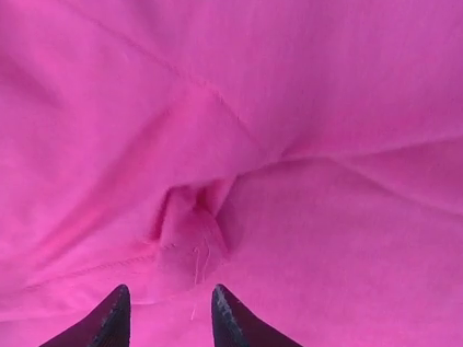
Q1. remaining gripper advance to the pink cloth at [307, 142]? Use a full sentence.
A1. Depth-wise, along the approach, the pink cloth lies in front of the fingers by 49 millimetres.

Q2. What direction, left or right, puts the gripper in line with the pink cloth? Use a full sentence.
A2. In this image, the pink cloth sits on the gripper's right.

